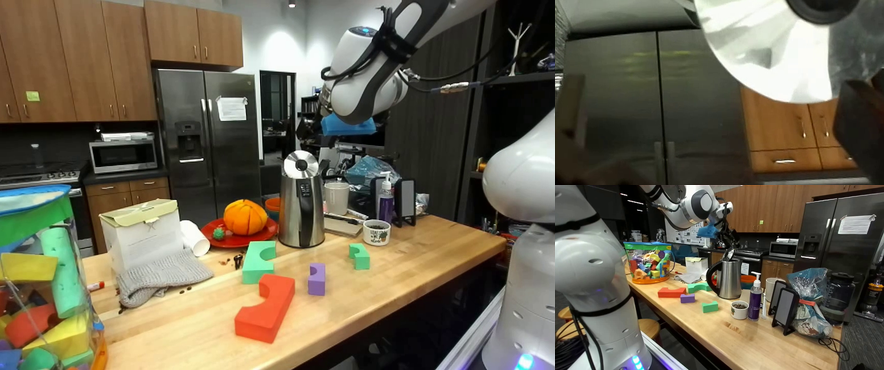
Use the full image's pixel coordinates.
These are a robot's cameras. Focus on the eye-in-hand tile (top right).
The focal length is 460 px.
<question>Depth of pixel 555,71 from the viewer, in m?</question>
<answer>2.74</answer>
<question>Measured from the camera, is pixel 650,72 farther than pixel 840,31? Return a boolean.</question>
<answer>true</answer>
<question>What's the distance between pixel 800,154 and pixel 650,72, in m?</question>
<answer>0.90</answer>
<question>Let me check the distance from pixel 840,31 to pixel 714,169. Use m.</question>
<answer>2.29</answer>
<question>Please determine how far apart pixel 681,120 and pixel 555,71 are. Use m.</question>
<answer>0.88</answer>
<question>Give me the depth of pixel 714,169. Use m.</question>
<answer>2.45</answer>
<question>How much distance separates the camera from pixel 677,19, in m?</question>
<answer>2.59</answer>
